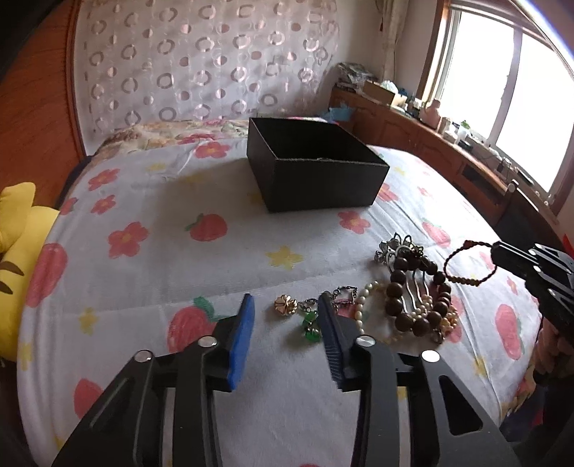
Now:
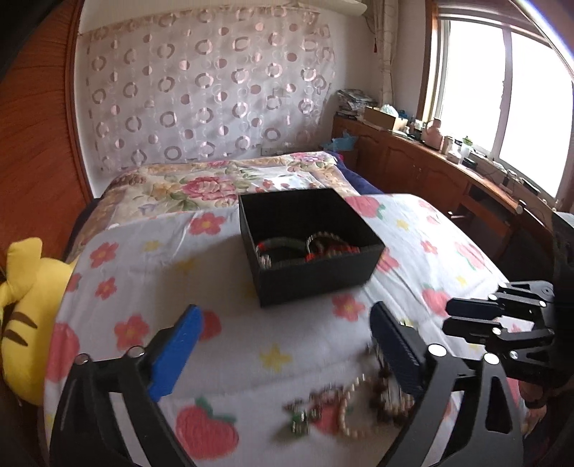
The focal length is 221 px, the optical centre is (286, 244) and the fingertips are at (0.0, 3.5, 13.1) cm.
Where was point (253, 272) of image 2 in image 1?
[260, 182]
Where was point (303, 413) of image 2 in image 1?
[317, 314]
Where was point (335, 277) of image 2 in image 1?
[342, 192]
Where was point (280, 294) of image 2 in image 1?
[289, 197]
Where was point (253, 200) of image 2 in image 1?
[264, 124]
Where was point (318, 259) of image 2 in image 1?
[330, 160]
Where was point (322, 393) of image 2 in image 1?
[335, 294]
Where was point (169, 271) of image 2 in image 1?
[173, 184]
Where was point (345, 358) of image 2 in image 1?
[356, 264]
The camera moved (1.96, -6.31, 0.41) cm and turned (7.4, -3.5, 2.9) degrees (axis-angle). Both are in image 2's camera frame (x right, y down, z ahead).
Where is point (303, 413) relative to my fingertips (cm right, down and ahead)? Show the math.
Match in image 1: (317, 314)
Lens distortion: too large to triangulate
Depth by eye ~ 13.0 cm
Right of the camera ~ 1.3 cm
Down from the camera ~ 12.7 cm
From the fingertips = (right, down, depth) - fingertips = (1.3, 12.7, 13.0) - (0.0, 3.5, 13.1) = (1.3, 9.2, -0.1) cm
Between the fingers? no
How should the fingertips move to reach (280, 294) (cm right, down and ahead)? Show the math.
Match in image 1: (289, 197)
Lens distortion: small
With the camera's turn undone = (289, 197) rotated by (-7.4, 3.5, -2.9) degrees = (301, 226)
Shift in y = 226 - 294 = -68 px
Pixels from centre = 226 - 244 = -18 px
Depth = (focal length * move down - pixels from centre * move ahead) / shift = (221 * (-6.31) - (-18) * 0.41) / (-68) = (-1394.51 - (-7.38)) / (-68) = -1387.13 / (-68) = 20.4 cm
Right of the camera = (x - centre x) * depth / focal length = (280 - 286) * 20.4 / 221 = -0.6 cm
Down from the camera = (y - centre y) * depth / focal length = (294 - 244) * 20.4 / 221 = 4.6 cm
From the fingertips = (right, down, depth) - fingertips = (-0.6, 4.6, 20.4) - (0.0, 3.5, 13.1) = (-0.6, 1.1, 7.3) cm
Between the fingers? no
